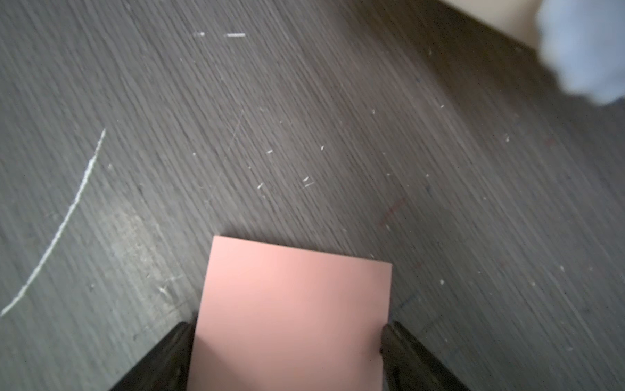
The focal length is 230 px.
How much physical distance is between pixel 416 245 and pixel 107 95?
0.521 feet

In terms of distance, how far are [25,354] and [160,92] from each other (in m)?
0.11

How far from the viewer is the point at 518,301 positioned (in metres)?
0.12

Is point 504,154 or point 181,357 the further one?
point 504,154

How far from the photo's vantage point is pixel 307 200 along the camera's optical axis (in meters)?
0.11

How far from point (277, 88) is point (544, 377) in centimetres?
18.1

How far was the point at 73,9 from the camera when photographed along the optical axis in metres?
0.10

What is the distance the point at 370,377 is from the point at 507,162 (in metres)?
0.12

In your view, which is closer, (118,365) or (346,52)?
(118,365)

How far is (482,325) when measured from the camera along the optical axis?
0.12 metres

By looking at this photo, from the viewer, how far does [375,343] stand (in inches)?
3.78

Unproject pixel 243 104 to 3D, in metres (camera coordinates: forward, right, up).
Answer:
(0.111, -0.034, 0.041)

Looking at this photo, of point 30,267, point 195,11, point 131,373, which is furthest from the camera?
point 195,11

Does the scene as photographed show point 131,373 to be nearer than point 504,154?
Yes

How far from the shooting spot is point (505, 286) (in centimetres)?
12.2

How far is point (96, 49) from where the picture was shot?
0.10 metres

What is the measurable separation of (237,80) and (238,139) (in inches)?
1.11

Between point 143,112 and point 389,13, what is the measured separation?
0.14 metres

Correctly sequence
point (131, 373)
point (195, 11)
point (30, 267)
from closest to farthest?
point (131, 373)
point (30, 267)
point (195, 11)

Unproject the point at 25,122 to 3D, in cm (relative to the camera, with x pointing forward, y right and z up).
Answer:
(9.2, -12.5, 3.0)

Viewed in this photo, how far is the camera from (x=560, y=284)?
12.7 cm

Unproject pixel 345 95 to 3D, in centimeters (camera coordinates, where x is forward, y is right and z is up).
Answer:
(12.1, 1.6, 4.7)

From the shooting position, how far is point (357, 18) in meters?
0.13
